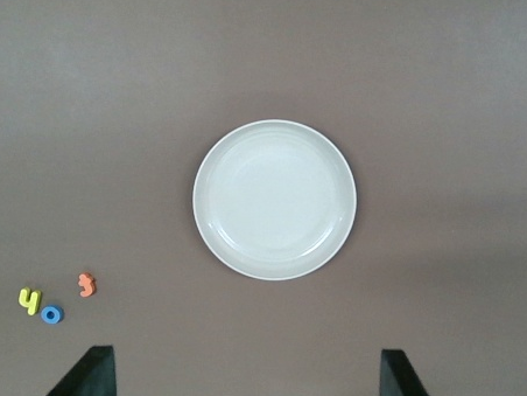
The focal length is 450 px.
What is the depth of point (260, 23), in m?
0.54
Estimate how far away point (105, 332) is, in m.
0.61
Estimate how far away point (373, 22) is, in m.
0.54
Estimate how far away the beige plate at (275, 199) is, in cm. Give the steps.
Physical size ≈ 20.1 cm
Opposite edges: (192, 200), (357, 200)
Apparent size = 357 - 192 = 165 px
Distance from the camera = focal length × physical size / apparent size = 450 × 20.1 / 165 = 54.8 cm
